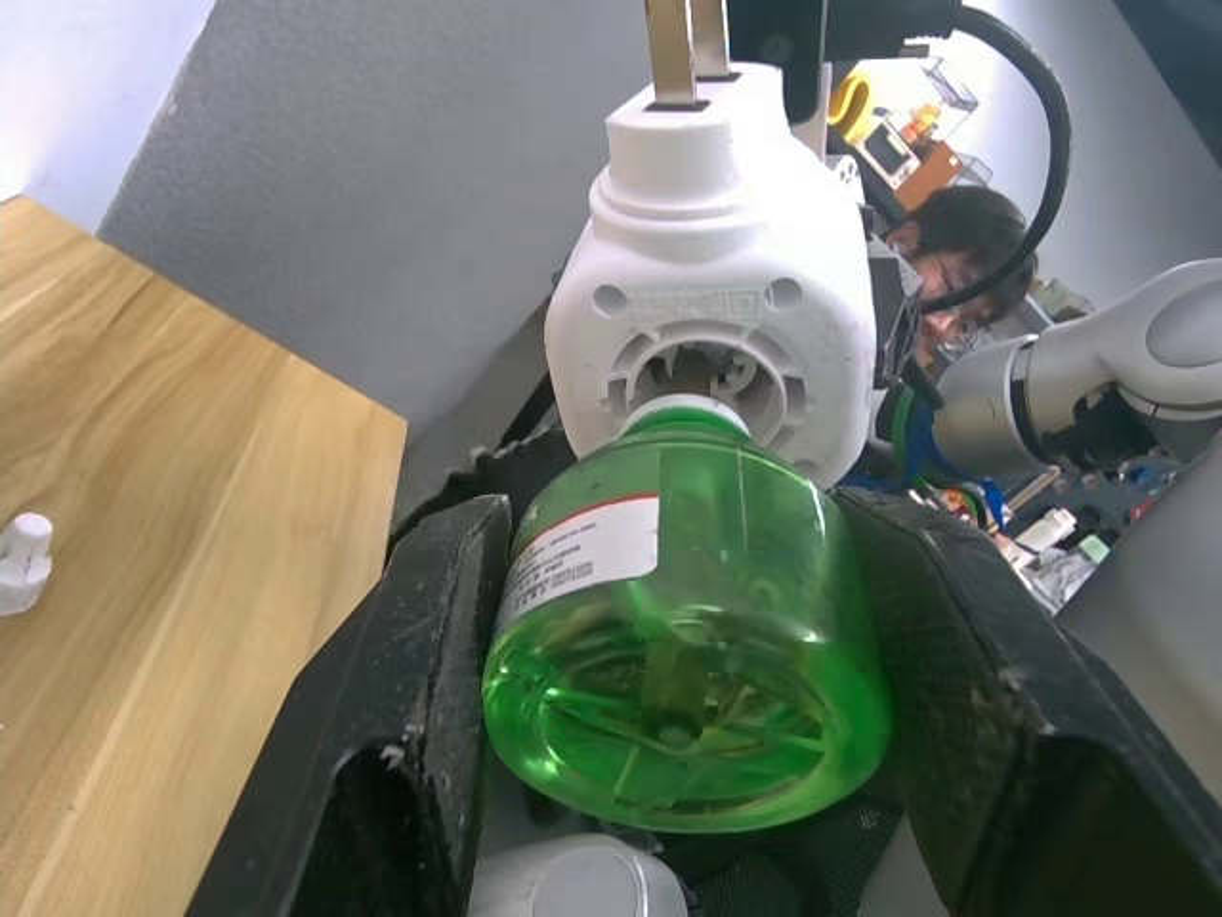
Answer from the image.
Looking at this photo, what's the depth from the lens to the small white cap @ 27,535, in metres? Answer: 0.280
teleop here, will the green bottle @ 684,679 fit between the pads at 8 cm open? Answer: yes
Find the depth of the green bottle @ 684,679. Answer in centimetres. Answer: 7.3
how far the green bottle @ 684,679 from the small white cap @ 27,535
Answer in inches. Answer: 12.1
